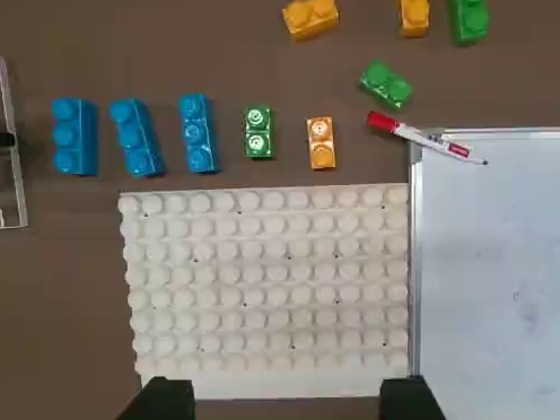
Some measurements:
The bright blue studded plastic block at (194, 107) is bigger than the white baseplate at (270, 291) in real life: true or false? false
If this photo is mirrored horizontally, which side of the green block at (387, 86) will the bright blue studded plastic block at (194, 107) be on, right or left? right
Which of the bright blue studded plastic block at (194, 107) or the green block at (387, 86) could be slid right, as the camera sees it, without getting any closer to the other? the green block
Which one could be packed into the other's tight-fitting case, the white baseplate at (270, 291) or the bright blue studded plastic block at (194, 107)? the bright blue studded plastic block
